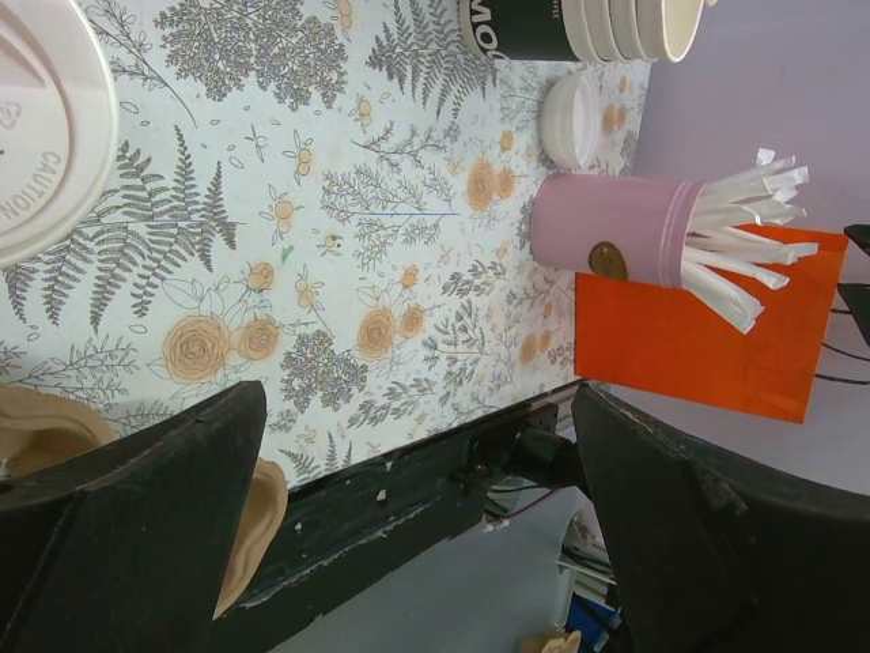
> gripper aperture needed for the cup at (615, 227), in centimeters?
9.9 cm
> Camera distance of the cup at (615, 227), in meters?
0.508 m
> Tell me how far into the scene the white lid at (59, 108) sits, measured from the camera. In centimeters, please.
13.7 cm
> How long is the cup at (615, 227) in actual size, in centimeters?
15.3 cm
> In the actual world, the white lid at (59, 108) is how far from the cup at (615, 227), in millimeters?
465 mm
